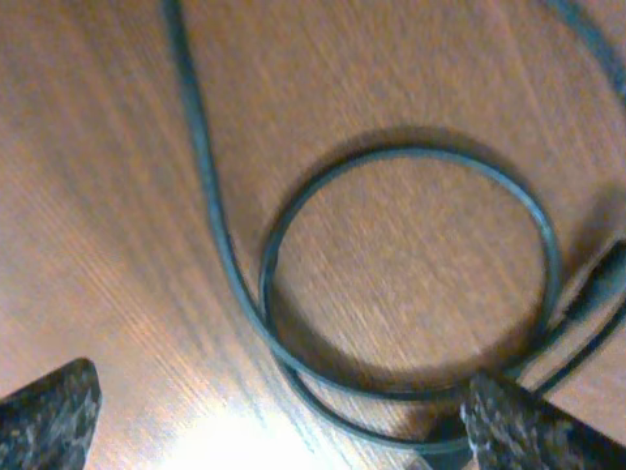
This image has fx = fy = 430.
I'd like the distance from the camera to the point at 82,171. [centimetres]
It's 15.8 cm away.

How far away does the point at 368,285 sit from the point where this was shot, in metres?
I'd say 0.183 m.

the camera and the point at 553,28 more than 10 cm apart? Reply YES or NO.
YES

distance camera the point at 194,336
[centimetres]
The camera is 17.4 cm from the point at 194,336.

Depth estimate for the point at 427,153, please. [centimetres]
The camera is 17.6 cm from the point at 427,153.

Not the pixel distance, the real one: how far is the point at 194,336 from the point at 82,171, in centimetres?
Estimated: 7.9 cm.

